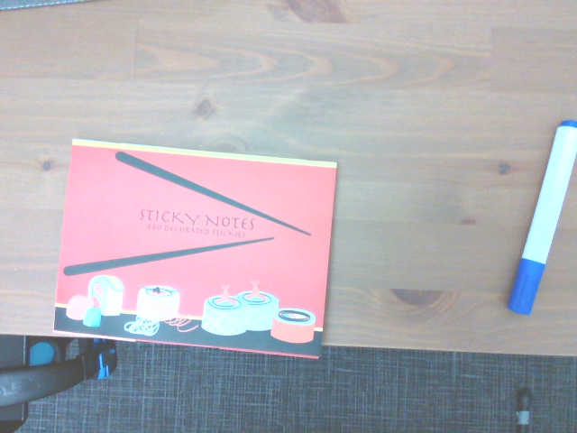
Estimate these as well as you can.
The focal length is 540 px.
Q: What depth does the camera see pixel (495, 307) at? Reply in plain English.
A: 36.2 centimetres.
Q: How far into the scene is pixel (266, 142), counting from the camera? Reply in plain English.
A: I'd say 36.7 centimetres.
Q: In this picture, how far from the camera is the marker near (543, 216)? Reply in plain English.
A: Depth: 35.2 centimetres.
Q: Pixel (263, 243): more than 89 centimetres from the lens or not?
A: No.
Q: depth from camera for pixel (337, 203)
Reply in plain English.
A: Estimated at 36.4 centimetres.
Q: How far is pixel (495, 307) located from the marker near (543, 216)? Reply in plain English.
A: I get 6.6 centimetres.
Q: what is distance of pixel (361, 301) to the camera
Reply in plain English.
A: 36.2 centimetres or so.
